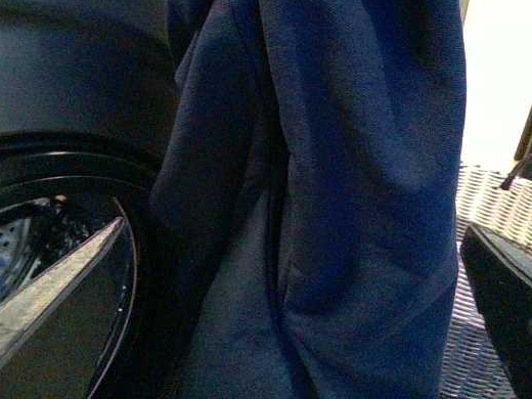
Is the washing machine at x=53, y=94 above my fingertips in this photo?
yep

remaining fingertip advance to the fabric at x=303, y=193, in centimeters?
4.4 centimeters

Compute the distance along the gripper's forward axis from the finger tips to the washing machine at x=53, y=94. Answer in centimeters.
13.9 centimeters

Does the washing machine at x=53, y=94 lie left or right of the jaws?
left

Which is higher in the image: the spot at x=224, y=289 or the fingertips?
the fingertips

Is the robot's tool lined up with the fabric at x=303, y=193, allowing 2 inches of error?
yep

